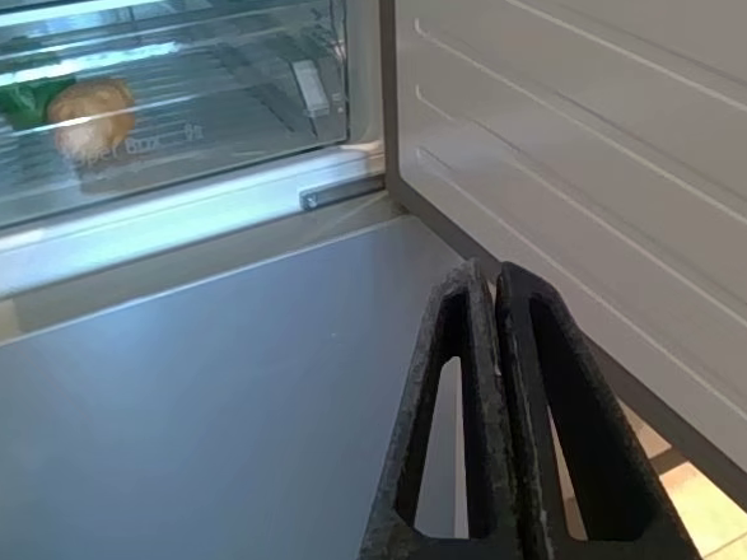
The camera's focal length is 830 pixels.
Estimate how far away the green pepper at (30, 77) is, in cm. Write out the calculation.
Actual size ≈ 5.9 cm
Edges: (1, 114), (48, 56)
Size in pixels = sqrt((48 - 1)^2 + (114 - 56)^2) = 75 px
Depth = focal length * actual size / size in pixels = 830 * 5.9 / 75 = 65.3 cm
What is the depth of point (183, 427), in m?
0.79
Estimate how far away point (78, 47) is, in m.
0.66
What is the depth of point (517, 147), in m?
0.57
